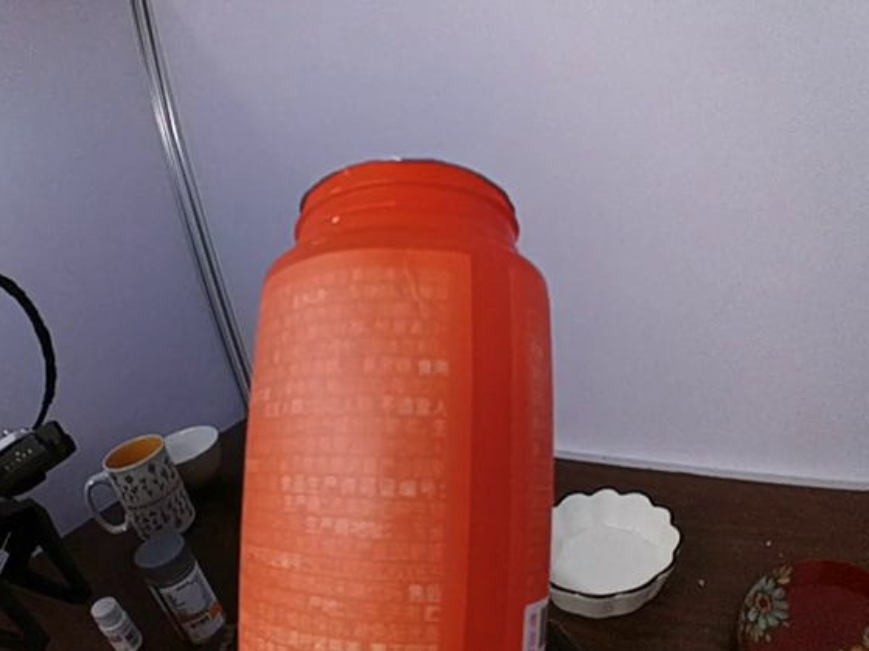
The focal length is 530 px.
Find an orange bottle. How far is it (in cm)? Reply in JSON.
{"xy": [397, 477], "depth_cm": 6.6}
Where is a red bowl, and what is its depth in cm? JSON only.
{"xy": [804, 612], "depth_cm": 29.4}
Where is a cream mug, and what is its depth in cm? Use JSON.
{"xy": [139, 469], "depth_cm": 58.0}
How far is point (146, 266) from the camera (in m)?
0.84
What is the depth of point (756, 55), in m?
0.34
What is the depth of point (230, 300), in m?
0.94
